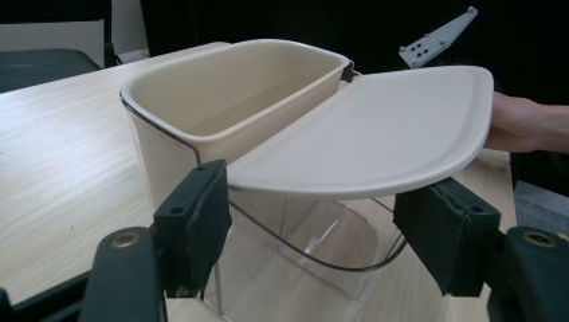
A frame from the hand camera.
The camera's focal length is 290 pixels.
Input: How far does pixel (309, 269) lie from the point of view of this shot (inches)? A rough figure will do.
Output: 9
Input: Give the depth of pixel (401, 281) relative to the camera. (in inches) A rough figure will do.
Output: 9
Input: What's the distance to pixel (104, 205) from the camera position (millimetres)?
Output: 252
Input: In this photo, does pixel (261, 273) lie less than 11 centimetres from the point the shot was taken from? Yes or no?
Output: no
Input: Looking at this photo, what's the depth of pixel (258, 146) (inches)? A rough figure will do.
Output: 5
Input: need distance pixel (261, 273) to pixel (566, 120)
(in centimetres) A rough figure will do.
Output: 35
